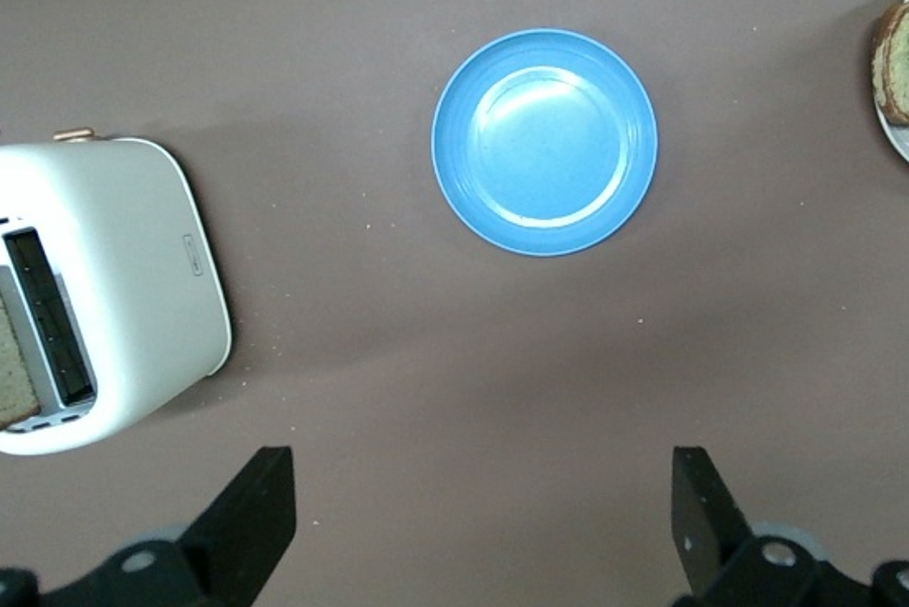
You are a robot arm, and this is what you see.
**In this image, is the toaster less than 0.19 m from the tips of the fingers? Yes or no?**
No.

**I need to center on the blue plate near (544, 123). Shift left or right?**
Right.

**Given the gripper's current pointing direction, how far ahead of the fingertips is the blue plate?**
0.43 m.

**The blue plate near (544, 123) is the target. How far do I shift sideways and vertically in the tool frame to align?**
Right by 0.03 m; up by 0.11 m.

